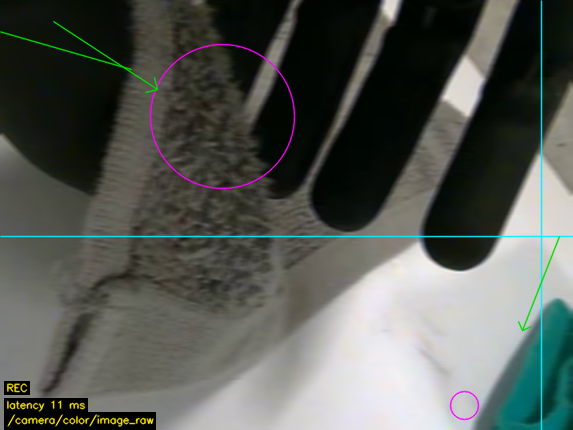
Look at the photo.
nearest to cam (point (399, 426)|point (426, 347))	Point (399, 426).
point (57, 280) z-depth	5.6 in.
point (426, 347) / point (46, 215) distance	5.9 in.
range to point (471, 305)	11.0 in.
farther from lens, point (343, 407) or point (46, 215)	Point (343, 407).
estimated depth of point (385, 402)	7.9 in.
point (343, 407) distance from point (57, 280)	3.7 in.
